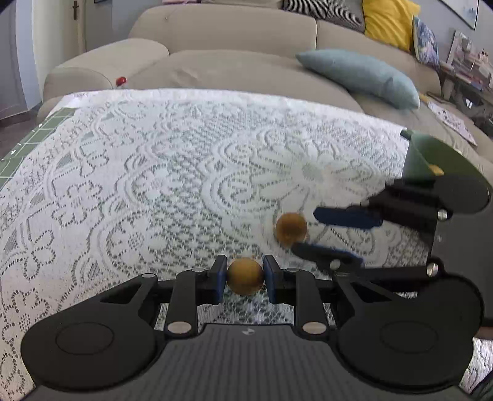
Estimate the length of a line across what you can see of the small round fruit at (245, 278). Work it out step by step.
Real size ~ 2.3 cm
Opposite edges: (245, 257), (245, 295)
Size in pixels = 295 - 257 = 38 px
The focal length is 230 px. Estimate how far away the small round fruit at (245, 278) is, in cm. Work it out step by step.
Depth = focal length * real size / size in pixels = 230 * 2.3 / 38 = 13.9 cm
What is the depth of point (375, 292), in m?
0.075
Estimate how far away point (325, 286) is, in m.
0.093
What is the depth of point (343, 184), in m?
0.267
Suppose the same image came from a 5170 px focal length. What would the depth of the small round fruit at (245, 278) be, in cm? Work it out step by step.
Depth = focal length * real size / size in pixels = 5170 * 2.3 / 38 = 312.9 cm
